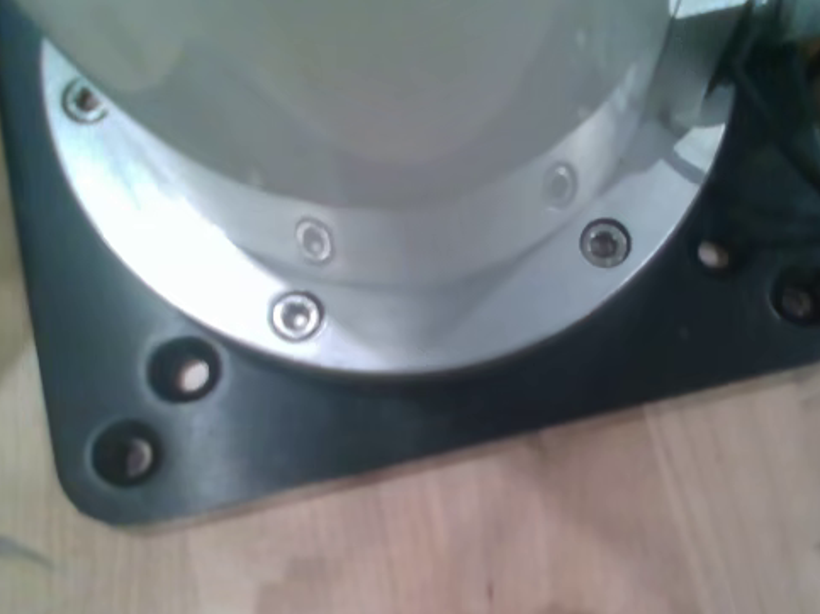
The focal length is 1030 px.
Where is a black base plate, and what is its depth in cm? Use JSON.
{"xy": [275, 428], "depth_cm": 18.5}
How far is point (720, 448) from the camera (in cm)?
19.1
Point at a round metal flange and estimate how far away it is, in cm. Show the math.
Pixel: (445, 301)
Endpoints: (81, 201), (667, 239)
Size in pixels = √((667 − 81)² + (239 − 201)²) = 587 px
True size ≈ 10.2 cm
Depth = focal length × true size / size in pixels = 1030 × 10.2 / 587 = 17.9 cm
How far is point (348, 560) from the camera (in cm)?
18.6
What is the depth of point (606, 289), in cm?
17.9
